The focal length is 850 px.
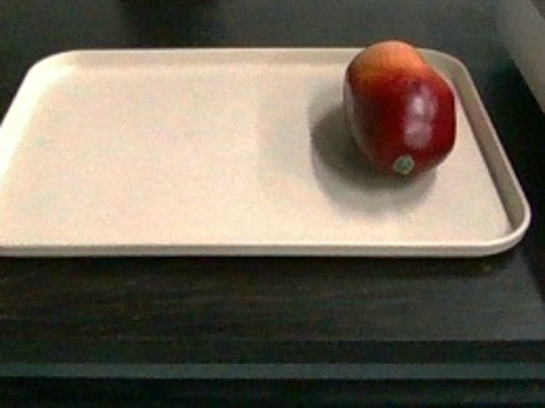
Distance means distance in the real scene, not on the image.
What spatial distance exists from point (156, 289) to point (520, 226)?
18.7 cm

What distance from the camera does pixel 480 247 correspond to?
42.9 centimetres

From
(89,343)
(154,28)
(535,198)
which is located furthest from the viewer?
(154,28)

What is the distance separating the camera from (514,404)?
411 millimetres

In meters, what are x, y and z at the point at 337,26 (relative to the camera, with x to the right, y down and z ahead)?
(0.052, -0.142, 0.664)

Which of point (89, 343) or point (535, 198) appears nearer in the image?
point (89, 343)

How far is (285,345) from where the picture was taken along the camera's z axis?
39.6 cm

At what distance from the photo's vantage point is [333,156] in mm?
508

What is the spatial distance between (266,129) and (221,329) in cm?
17.4

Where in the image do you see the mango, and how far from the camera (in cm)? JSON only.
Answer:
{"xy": [400, 106], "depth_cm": 46.2}

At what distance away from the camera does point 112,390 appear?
407 millimetres

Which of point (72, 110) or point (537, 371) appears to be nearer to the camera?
point (537, 371)

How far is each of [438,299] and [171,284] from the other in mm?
130

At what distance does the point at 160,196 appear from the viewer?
47.9 centimetres

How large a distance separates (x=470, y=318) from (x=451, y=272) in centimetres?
3.1

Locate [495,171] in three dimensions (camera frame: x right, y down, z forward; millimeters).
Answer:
(127, -20, 489)

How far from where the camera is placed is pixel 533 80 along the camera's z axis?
1.751 feet

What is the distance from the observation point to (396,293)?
41.8cm
